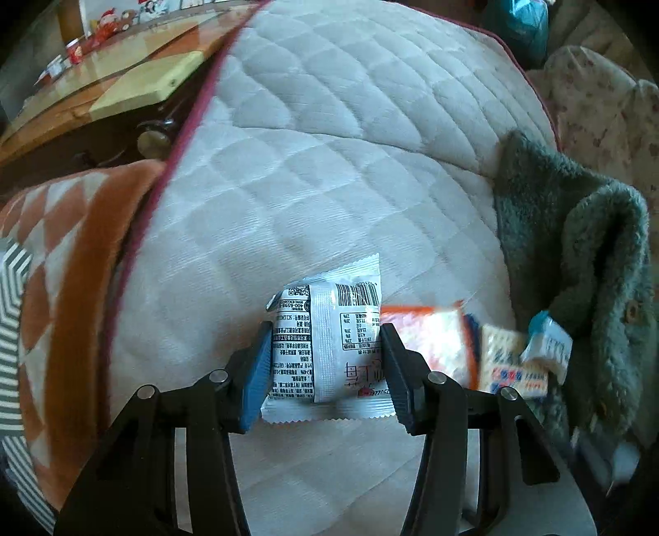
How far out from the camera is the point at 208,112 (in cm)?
21.9

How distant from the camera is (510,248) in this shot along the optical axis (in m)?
0.23

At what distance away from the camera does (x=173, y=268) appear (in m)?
0.16

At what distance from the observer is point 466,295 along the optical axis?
0.20 m

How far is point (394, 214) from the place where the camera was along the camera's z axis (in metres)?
0.21

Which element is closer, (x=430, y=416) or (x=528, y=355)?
(x=430, y=416)

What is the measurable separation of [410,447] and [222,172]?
0.27m

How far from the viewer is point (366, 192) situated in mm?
217

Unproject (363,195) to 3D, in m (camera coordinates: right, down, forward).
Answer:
(0.033, -0.065, 0.215)

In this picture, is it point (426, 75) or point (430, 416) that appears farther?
point (426, 75)

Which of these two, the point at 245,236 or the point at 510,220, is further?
the point at 510,220

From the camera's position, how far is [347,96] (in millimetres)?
226

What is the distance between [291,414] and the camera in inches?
3.92

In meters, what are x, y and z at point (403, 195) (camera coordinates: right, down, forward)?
(0.074, -0.070, 0.228)

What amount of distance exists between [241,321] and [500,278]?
9.71 inches

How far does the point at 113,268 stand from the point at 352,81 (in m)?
0.29

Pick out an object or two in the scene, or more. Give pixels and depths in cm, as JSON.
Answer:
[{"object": "quilted bed", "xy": [322, 173], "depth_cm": 21.7}, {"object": "crinkly white foil snack packet", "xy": [330, 343], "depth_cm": 10.3}]

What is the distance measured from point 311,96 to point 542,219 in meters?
0.32
